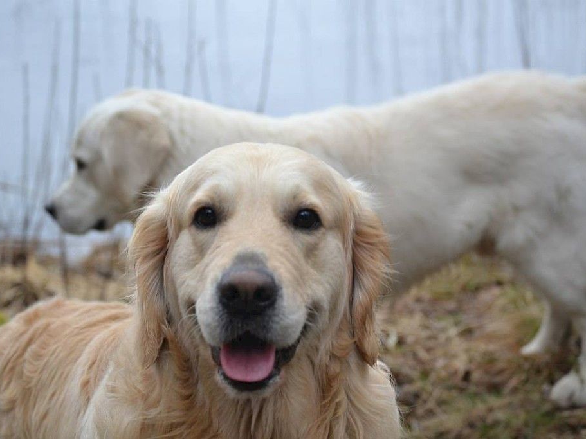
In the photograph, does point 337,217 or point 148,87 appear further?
point 148,87

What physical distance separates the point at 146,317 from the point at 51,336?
833 mm

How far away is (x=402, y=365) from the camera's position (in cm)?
485

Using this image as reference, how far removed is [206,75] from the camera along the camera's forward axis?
6062 mm

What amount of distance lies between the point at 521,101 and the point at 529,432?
1872 mm

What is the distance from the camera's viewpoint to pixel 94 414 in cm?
239

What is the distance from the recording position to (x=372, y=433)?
237 centimetres

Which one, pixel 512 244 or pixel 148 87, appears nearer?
pixel 512 244

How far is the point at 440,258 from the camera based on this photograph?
452 cm

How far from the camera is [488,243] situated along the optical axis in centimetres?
452

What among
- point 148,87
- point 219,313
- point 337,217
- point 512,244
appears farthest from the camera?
point 148,87

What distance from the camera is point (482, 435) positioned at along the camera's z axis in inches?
157

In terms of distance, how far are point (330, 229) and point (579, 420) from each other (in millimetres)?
2403

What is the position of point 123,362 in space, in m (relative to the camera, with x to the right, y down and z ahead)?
(-0.55, 0.47, 2.42)

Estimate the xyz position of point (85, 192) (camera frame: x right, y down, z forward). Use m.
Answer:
(-1.33, -0.17, 4.79)

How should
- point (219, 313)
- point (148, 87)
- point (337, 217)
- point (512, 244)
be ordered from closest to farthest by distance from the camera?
point (219, 313) < point (337, 217) < point (512, 244) < point (148, 87)

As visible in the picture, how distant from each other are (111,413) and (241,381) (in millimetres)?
531

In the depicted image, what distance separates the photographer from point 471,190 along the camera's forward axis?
4420 mm

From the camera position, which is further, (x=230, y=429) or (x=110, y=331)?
(x=110, y=331)

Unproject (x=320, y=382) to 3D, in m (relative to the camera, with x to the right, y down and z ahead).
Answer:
(0.09, 0.51, 2.36)

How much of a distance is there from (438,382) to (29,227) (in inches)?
144

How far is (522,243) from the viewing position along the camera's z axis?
4.34 metres

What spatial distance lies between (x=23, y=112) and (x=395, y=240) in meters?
3.16
